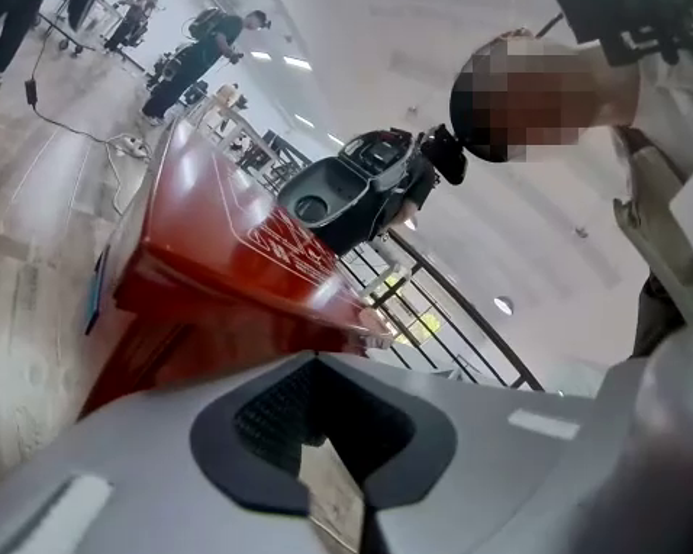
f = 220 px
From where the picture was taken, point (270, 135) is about 112.7 in away.
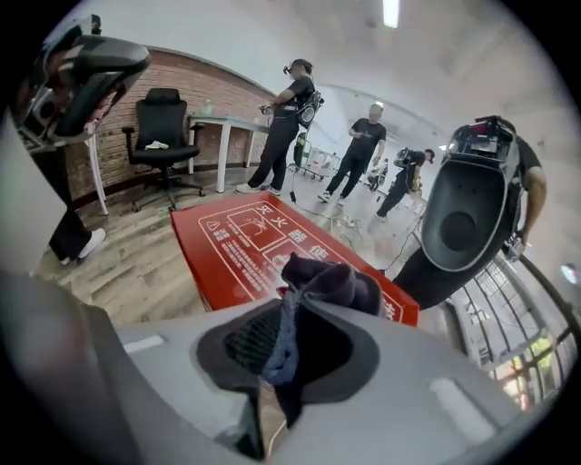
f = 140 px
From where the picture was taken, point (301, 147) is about 51.8 in away.
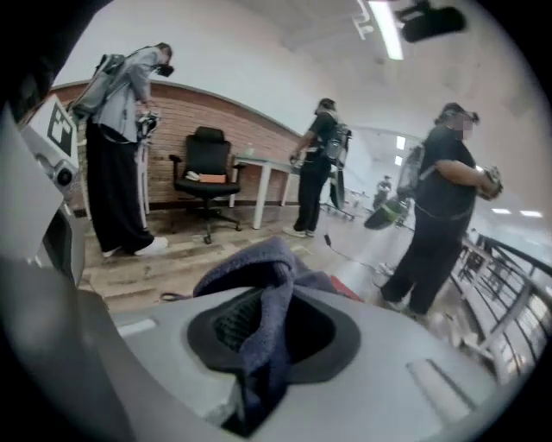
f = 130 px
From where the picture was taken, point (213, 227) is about 50.1 in away.
